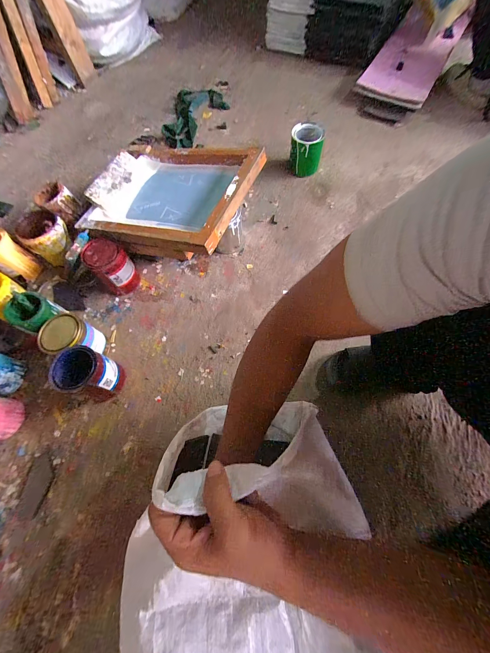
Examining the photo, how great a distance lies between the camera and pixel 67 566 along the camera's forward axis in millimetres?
559

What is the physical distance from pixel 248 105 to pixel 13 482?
4.375 ft

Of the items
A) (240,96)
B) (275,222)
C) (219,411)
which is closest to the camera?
(219,411)

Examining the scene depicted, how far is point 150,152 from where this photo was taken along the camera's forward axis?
0.828 meters

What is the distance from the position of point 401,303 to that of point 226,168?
72.5 cm

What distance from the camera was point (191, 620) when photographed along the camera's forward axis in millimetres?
285

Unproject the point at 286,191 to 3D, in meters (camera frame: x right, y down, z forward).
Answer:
(0.143, -0.473, 0.908)

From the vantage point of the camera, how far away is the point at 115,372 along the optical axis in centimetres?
65.1

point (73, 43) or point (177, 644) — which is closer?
point (177, 644)

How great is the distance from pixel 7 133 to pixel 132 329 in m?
1.154

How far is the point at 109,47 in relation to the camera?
3.875ft

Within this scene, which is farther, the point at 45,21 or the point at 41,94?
the point at 41,94

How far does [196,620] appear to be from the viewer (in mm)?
285

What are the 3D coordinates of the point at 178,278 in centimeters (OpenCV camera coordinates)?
(-20.8, -14.9, 81.4)

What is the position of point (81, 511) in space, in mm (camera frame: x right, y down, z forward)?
(-376, 425, 599)

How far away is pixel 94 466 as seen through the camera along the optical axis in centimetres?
63.0

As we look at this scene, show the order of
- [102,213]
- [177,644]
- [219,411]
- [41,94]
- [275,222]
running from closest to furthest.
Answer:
[177,644]
[219,411]
[102,213]
[275,222]
[41,94]

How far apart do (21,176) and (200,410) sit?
128.9 cm

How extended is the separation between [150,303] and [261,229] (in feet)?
1.423

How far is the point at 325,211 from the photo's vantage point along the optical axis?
0.908 metres

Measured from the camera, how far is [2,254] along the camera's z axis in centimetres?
75.4

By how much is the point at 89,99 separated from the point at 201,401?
1.556 meters

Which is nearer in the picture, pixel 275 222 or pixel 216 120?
pixel 275 222
